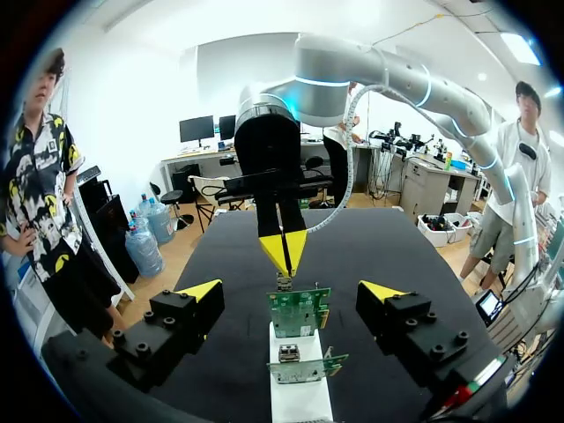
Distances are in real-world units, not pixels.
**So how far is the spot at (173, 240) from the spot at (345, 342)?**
Around 1.98 meters.

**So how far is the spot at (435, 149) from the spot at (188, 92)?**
Around 4.00 meters.

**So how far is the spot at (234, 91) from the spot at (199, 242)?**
Around 2.70 meters.

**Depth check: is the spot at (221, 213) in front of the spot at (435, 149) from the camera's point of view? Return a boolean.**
True

